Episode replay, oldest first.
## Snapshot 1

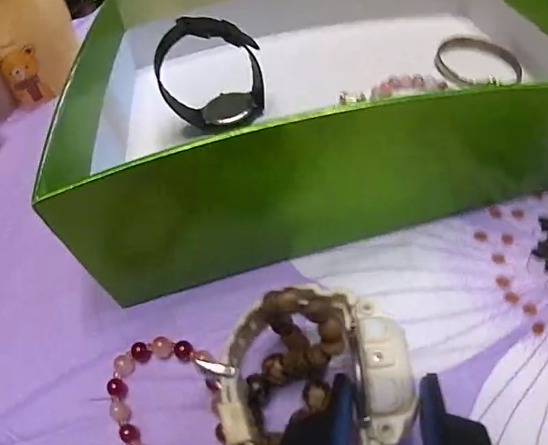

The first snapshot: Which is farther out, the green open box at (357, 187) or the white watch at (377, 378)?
The green open box.
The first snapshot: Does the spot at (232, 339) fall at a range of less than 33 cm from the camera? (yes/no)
Yes.
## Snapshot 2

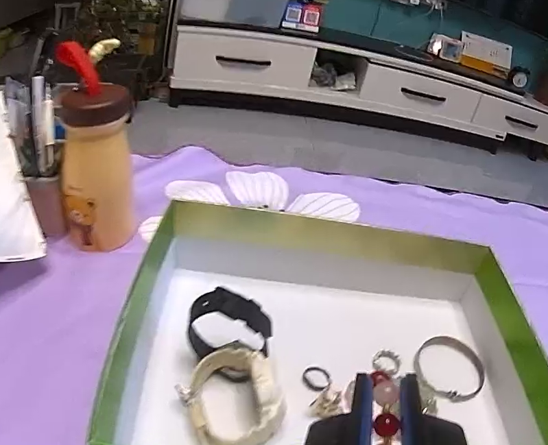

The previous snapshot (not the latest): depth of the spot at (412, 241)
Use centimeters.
17.8 cm.
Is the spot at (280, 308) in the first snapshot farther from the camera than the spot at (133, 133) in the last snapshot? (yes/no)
No.
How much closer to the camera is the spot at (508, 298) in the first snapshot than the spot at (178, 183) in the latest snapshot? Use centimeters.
33.4 cm.
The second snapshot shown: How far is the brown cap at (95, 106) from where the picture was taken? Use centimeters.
30.9 cm.
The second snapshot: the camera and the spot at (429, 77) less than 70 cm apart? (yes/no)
No.
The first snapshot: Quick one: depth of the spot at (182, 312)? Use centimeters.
17.4 cm.
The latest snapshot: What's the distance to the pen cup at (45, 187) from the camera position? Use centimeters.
35.3 cm.
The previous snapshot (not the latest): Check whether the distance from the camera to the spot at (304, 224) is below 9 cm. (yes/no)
No.
